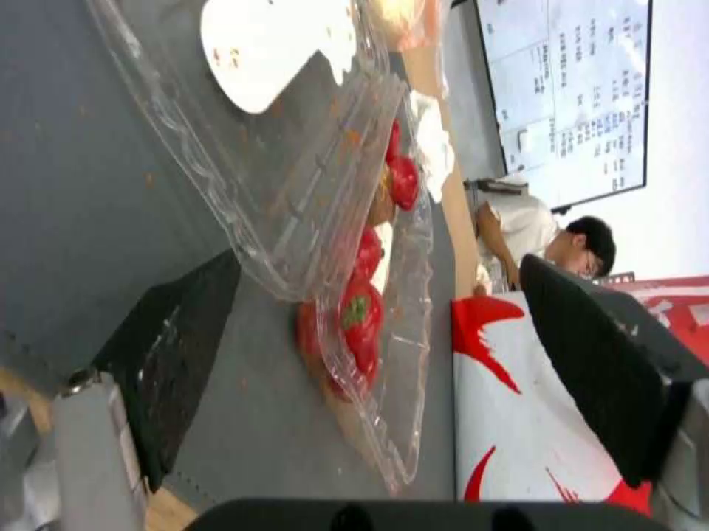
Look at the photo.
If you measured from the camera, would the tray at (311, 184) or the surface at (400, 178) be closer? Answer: the tray at (311, 184)
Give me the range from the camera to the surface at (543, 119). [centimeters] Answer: 277 cm
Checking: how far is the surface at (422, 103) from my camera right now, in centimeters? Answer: 39 cm
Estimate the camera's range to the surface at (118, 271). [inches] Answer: 4 in
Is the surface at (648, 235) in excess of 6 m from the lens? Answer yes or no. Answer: no
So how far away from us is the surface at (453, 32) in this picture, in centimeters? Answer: 272 cm
